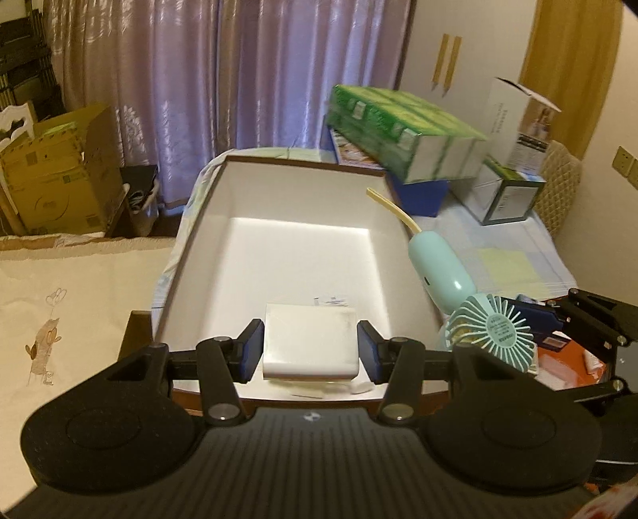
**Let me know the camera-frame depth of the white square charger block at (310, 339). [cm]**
approx. 14.4 cm

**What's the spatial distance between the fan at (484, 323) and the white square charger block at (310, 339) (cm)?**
approx. 10.6 cm

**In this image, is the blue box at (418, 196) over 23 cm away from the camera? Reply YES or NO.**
YES

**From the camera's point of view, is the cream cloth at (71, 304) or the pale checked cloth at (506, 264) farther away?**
the cream cloth

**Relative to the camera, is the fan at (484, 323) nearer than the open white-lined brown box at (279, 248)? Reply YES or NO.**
YES

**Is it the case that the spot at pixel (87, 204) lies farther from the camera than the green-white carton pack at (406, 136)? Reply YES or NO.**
YES

